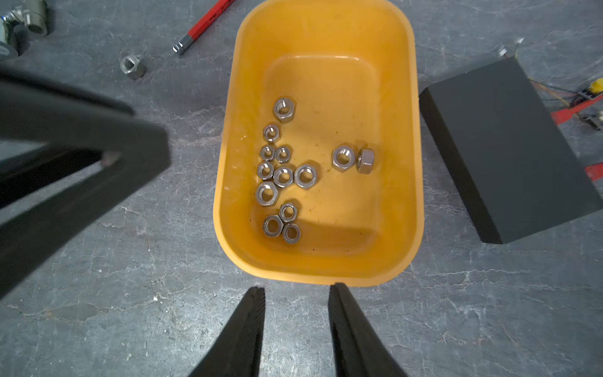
**If the hand keeps moving straight where it points, how far until the fingertips are level with the red-handled wrench @ (x=208, y=19)?
A: 45 cm B: 28 cm C: 114 cm D: 71 cm**
B

**How far from the tips of my gripper is the black block @ (x=524, y=185)?
A: 52 cm B: 24 cm**
B

**Left or right: which way must the jaws travel to line up with the red-handled wrench @ (x=208, y=19)?
A: left B: right**
A

**How far are the fingers' ends from the small silver hexagonal metal nut @ (x=133, y=67)?
A: 69 cm B: 35 cm**
B

**Tool tip moves 10 cm along its heading. Still short of the shiny silver hex nut @ (x=365, y=162) afterwards?
A: Yes B: No**
A

**in gripper frame, up/down to the shiny silver hex nut @ (x=365, y=162), in cm? No need to be exact.**
Up by 1 cm

**The shiny silver hex nut @ (x=365, y=162), relative to the gripper: left side or right side?
A: left B: right**
B

**wrist camera vertical offset from the gripper axis to the red-handled wrench @ (x=208, y=19)
A: up by 15 cm B: down by 15 cm**
A

